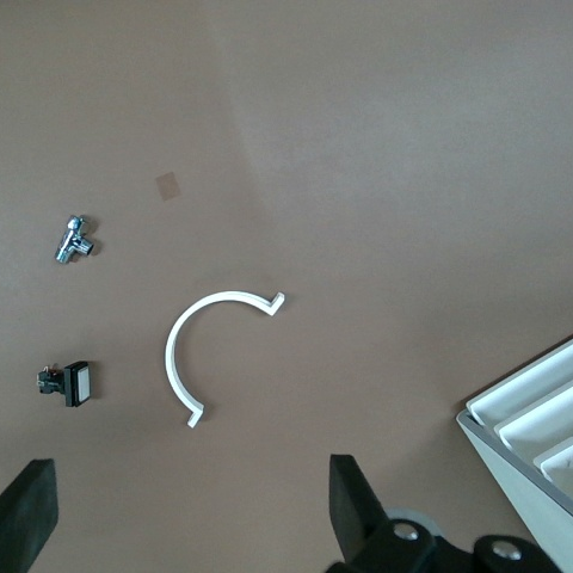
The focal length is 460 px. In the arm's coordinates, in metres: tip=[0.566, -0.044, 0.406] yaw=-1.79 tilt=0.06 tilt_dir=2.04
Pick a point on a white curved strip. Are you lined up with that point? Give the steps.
White curved strip: at (233, 295)
Going straight down, the gripper lands at: (231, 300)
Gap right in the picture ≈ 0.003 m
Gap up in the picture ≈ 0.007 m
Picture right, in the arm's axes = (cos(yaw), sin(yaw)) = (cos(-1.79), sin(-1.79)) = (-0.217, -0.976)
Picture up, in the arm's axes = (-sin(yaw), cos(yaw)) = (0.976, -0.217)
Move = gap right · picture right + gap up · picture up = 0.003 · (-0.217, -0.976) + 0.007 · (0.976, -0.217) = (0.006, -0.004) m
Target = tip + move = (0.566, -0.044) + (0.006, -0.004) = (0.572, -0.048) m
Length of the move = √(0.006² + (-0.004)²) = 0.007 m
Lined up (within 0.02 m)? 0.007 < 0.02, so yes
